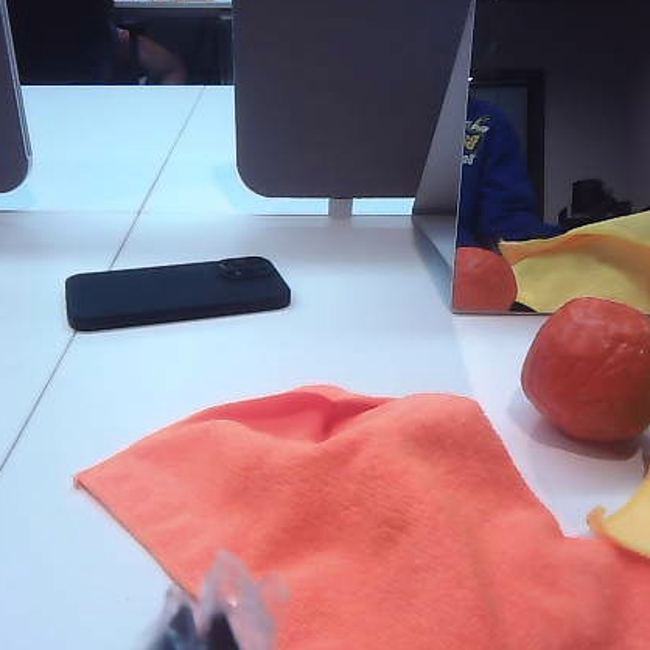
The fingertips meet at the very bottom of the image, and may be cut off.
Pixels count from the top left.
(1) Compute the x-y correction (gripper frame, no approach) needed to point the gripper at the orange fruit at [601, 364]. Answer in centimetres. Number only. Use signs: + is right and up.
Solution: [16.6, -8.8]
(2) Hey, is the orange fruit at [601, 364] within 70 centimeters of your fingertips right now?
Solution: yes
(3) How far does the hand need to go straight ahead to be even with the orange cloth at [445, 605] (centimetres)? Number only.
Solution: 10.1
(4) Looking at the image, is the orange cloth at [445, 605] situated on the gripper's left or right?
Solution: right
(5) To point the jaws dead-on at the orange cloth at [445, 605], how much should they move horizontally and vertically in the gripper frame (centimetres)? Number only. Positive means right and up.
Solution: [6.7, -10.7]
